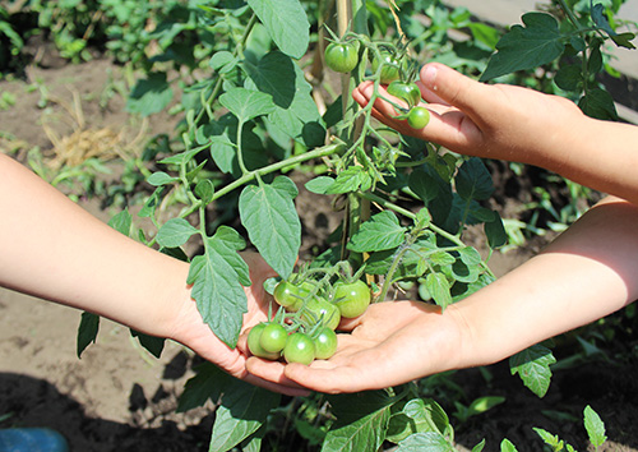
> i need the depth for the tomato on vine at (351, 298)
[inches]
I'd estimate 20.6 inches.
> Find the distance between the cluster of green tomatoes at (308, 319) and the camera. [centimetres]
Depth: 51.8 centimetres.
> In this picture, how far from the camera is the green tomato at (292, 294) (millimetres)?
It's roughly 517 millimetres from the lens.
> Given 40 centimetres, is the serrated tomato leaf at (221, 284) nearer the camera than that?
no
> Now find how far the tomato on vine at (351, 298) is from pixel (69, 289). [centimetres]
roughly 16.9 centimetres
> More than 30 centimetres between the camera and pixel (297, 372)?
yes
